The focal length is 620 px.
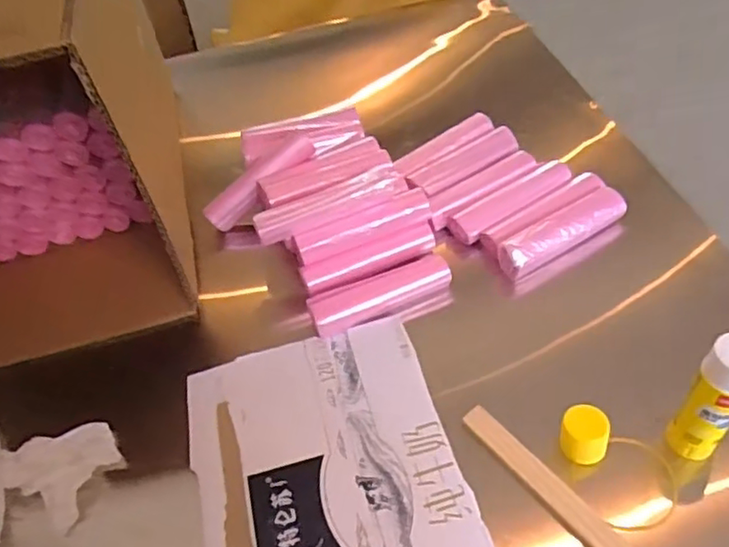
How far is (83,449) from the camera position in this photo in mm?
462

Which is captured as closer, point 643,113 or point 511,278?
point 511,278

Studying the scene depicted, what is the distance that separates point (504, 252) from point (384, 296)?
0.109m

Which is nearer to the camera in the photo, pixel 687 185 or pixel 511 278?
pixel 511 278

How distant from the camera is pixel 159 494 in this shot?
0.490 m

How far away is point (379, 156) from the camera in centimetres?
59.4

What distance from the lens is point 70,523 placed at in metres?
0.431

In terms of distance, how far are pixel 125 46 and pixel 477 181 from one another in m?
0.367

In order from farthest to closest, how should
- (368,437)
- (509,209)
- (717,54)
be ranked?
(717,54) > (509,209) > (368,437)

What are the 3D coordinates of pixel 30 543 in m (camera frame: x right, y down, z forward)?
(-0.235, 0.190, 0.431)

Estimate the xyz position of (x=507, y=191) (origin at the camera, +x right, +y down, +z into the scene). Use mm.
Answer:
(134, -77, 582)

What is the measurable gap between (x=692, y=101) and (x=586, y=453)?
1.469 meters

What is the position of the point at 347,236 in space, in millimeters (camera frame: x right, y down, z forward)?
(-15, -33, 539)

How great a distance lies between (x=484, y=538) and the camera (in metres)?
0.393

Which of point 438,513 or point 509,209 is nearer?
point 438,513

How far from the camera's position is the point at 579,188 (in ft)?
1.862

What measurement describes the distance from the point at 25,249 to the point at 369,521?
447 mm

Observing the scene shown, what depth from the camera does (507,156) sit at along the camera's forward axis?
0.612 meters

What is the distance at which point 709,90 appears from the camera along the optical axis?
5.155 feet

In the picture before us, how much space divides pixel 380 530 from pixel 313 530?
4.5 cm

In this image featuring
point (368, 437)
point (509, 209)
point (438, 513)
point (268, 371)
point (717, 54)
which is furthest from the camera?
point (717, 54)

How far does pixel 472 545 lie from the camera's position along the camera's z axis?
1.285ft

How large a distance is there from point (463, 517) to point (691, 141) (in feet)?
4.897
